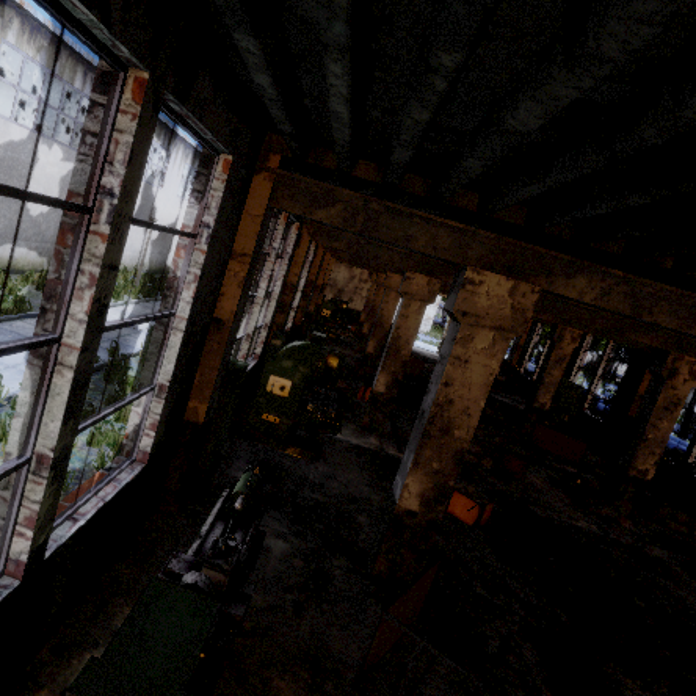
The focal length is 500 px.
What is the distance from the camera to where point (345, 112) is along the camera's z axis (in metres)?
3.39

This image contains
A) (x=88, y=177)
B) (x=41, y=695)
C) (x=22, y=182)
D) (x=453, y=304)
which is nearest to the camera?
(x=88, y=177)

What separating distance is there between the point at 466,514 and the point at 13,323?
1095 cm

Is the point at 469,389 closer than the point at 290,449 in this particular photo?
Yes

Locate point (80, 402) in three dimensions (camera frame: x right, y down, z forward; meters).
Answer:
(-1.70, 0.34, 3.04)

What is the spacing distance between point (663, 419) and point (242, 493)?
11194mm

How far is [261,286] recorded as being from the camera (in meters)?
8.99

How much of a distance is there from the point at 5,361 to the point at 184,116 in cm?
805

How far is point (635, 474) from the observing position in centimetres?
1231

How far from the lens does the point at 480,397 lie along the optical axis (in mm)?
5908

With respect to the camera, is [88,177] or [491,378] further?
[491,378]

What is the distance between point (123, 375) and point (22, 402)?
7.30 meters

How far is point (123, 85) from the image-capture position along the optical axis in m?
2.57

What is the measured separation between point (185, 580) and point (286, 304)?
9.22 metres

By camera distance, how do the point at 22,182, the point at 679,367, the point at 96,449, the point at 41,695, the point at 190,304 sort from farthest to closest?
the point at 22,182
the point at 679,367
the point at 96,449
the point at 190,304
the point at 41,695

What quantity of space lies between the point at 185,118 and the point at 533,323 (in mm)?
28424

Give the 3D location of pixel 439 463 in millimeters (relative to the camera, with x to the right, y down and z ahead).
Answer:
(1032, 1320, 6022)

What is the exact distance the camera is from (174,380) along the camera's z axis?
16.4 ft

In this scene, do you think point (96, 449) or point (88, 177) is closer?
point (88, 177)

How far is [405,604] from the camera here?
16.7 feet

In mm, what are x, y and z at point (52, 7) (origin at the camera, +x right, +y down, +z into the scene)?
(-1213, -1403, 1886)

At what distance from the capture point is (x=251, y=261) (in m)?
5.73

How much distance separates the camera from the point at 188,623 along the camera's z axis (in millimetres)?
2505
